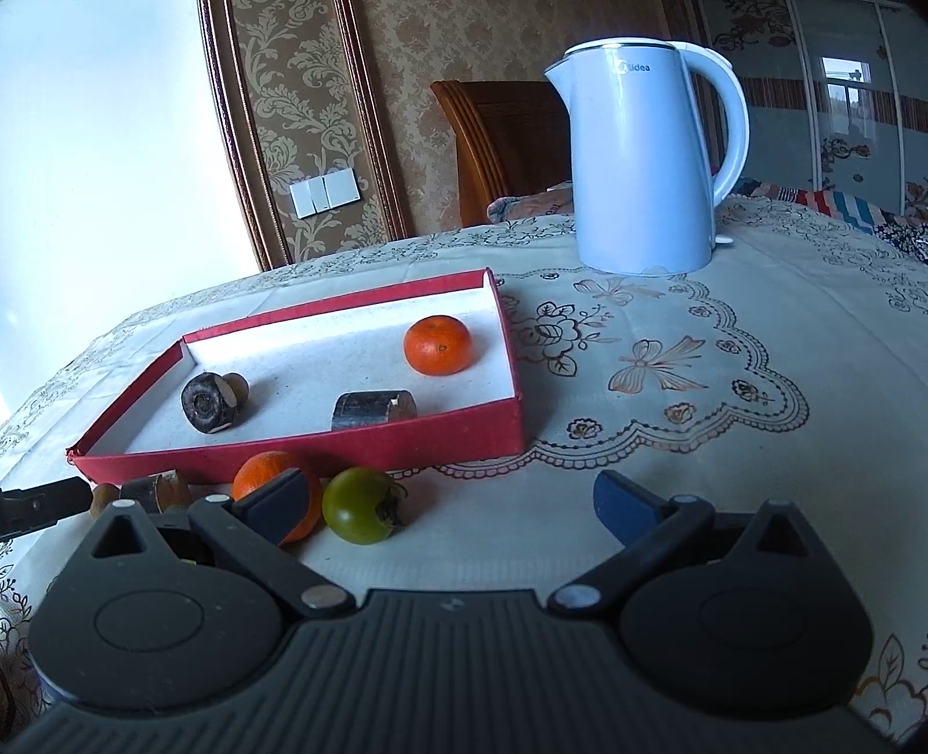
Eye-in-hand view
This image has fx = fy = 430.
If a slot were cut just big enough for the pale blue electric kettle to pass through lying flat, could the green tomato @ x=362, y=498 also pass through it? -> Yes
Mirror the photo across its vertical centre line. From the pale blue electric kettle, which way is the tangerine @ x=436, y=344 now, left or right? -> Right
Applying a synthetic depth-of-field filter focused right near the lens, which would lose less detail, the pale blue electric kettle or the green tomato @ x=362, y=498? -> The green tomato
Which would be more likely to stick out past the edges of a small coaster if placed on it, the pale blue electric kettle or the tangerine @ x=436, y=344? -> The pale blue electric kettle
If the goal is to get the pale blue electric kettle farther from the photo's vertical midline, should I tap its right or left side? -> Left
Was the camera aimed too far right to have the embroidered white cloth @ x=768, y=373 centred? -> No
